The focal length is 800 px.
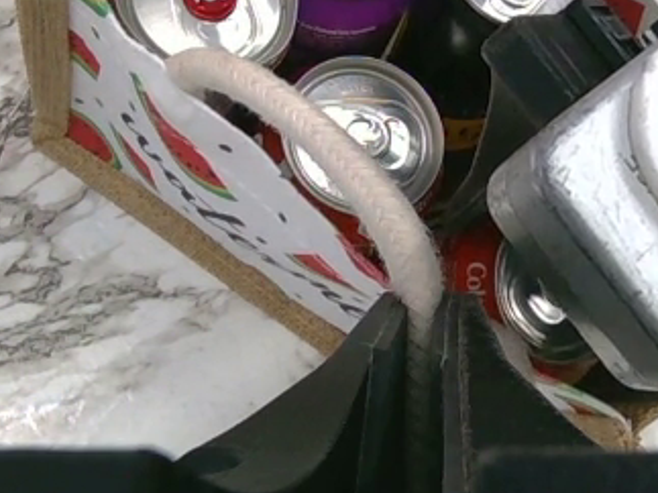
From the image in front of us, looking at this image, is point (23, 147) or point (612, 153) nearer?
point (612, 153)

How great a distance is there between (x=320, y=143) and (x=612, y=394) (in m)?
0.13

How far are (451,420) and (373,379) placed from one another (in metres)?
0.02

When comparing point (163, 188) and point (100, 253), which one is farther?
point (100, 253)

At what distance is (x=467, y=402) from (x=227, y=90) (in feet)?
0.35

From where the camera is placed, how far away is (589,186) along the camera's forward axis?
0.10 m

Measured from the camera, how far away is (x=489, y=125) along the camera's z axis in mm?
203

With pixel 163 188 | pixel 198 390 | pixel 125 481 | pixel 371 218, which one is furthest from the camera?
pixel 198 390

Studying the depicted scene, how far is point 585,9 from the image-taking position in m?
0.19

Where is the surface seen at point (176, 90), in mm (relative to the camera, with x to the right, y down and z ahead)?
(-39, -40, 214)

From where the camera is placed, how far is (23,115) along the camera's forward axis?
1.159 feet

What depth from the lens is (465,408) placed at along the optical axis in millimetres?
89

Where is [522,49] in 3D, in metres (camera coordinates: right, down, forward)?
(0.039, -0.039, 0.155)

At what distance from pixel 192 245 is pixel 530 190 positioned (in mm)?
252

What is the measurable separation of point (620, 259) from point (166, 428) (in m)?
0.27

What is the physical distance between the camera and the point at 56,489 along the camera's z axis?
37 millimetres

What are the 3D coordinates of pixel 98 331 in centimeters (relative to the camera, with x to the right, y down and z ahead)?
(-9.1, 3.4, 34.2)

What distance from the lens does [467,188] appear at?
0.778 ft

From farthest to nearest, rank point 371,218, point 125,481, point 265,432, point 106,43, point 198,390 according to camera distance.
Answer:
point 198,390
point 106,43
point 371,218
point 265,432
point 125,481

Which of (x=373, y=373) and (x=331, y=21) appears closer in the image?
(x=373, y=373)

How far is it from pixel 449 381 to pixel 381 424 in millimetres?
16

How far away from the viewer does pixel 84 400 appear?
0.34 m

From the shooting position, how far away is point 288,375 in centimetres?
35.4
